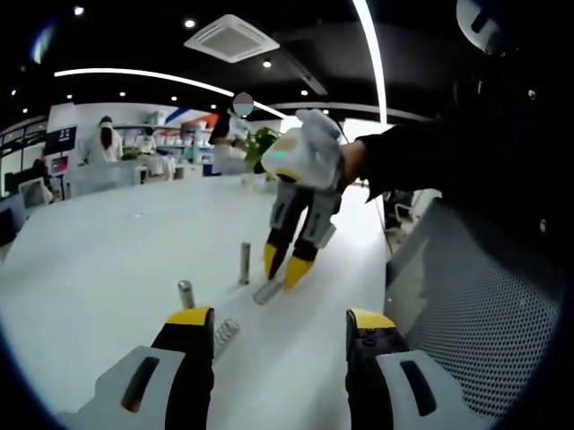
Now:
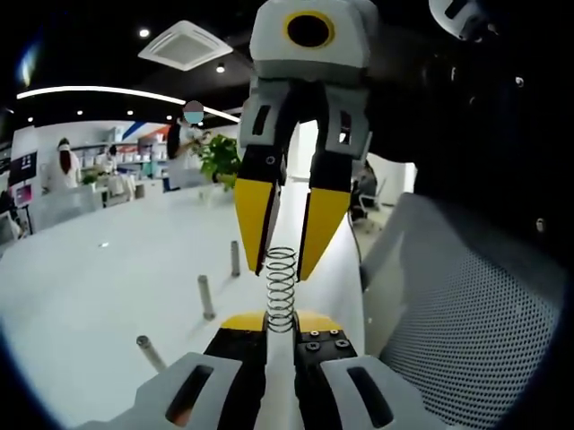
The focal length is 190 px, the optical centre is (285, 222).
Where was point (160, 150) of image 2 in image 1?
[203, 137]
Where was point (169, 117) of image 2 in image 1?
[213, 106]
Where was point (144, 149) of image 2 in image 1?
[187, 134]
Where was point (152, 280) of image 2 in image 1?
[190, 249]
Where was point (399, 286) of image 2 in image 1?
[419, 284]
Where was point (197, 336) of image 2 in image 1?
[228, 300]
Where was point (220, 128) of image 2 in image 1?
[265, 122]
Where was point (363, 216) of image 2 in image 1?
[397, 225]
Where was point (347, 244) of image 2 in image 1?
[377, 244]
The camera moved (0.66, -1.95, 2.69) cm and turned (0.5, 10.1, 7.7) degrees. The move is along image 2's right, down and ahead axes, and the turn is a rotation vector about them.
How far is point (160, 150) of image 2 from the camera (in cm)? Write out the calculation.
Match in image 1: (203, 137)
Lens distortion: too large to triangulate
Depth ~ 379.9 cm
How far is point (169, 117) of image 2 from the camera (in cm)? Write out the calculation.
Match in image 1: (213, 106)
Lens distortion: too large to triangulate
Depth ~ 392.7 cm
